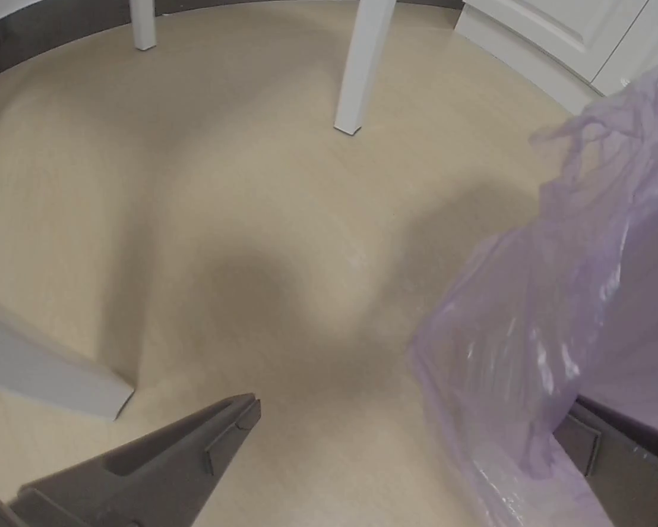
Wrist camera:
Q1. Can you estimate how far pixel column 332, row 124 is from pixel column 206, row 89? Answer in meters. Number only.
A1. 0.17

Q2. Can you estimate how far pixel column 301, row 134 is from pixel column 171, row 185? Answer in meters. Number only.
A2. 0.14

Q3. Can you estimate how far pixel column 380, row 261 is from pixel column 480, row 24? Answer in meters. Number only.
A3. 0.77

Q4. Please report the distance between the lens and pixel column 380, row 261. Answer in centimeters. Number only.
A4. 25

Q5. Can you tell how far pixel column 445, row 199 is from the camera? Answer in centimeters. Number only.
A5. 30

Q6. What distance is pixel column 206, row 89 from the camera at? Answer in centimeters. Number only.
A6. 34

